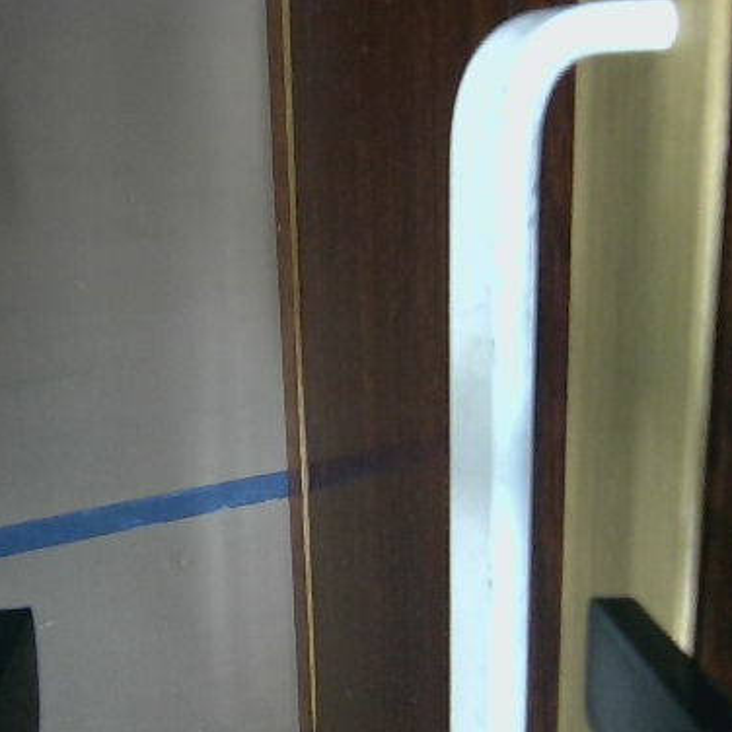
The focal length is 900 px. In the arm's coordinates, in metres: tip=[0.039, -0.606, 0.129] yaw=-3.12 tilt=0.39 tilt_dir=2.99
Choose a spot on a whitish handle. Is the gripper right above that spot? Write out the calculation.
Whitish handle: at (493, 413)
Spot straight below the gripper: (114, 414)
Offset right in the image ≈ 0.022 m
Offset up in the image ≈ 0.042 m
Image right, in the arm's axes = (cos(yaw), sin(yaw)) = (cos(-3.12), sin(-3.12)) = (-1.000, -0.022)
Image up, in the arm's axes = (-sin(yaw), cos(yaw)) = (0.022, -1.000)
Move = offset right · image right + offset up · image up = 0.022 · (-1.000, -0.022) + 0.042 · (0.022, -1.000) = (-0.021, -0.042) m
Goal = tip + move = (0.039, -0.606) + (-0.021, -0.042) = (0.018, -0.648) m
Length of the move = √((-0.021)² + (-0.042)²) = 0.047 m
Lined up (within 0.02 m)? 0.047 ≥ 0.02, so no
